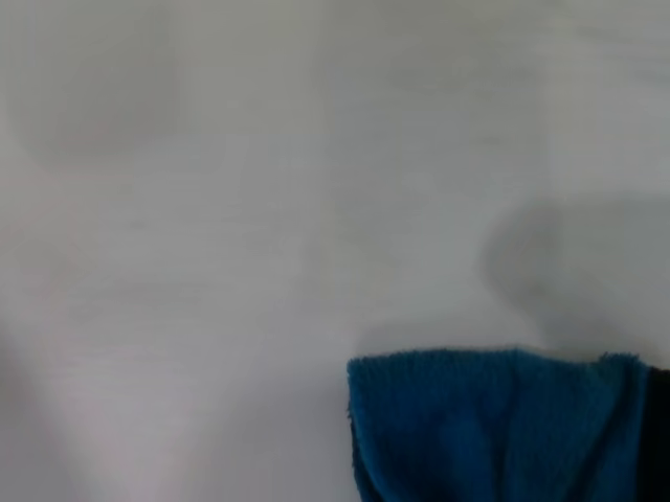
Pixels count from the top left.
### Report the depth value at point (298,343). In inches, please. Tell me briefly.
The camera is separated from point (298,343) by 8.9 inches.

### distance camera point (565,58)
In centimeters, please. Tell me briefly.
From the viewpoint of this photo, point (565,58) is 21.7 centimeters away.

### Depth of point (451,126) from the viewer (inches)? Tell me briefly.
The estimated depth of point (451,126) from the camera is 8.6 inches.

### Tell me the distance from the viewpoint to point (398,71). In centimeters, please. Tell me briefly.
Point (398,71) sits 21.8 centimeters from the camera.

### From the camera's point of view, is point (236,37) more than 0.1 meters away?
yes

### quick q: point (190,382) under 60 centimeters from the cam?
yes

